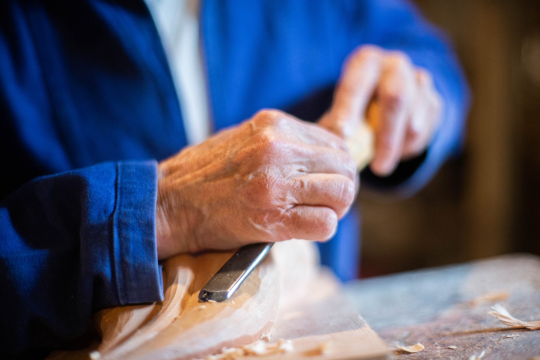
- How much distance lies between the jacket cuff seen at (136,233) and the chisel seen at (262,249), point to point? Answer in inches.
= 3.2
- How far away does the jacket cuff seen at (136,233) sit from the point where this was shot? Answer in inches.
= 11.1
